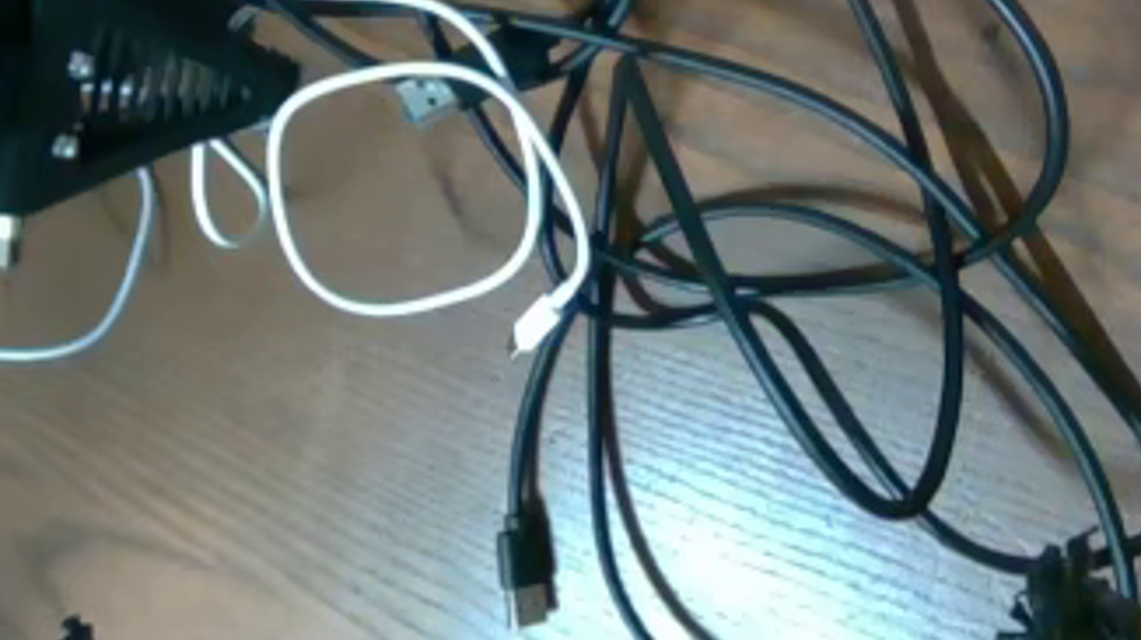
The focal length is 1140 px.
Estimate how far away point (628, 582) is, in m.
0.35
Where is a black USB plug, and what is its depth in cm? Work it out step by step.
Pixel: (526, 536)
Endpoints: (520, 509), (534, 624)
Size in the image = √((534 - 520)² + (624 - 509)²) = 116 px
Physical size ≈ 3.6 cm
Distance from the camera = focal length × physical size / size in the image = 1140 × 3.6 / 116 = 35.4 cm
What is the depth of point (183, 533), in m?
0.43
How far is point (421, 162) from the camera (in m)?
0.36
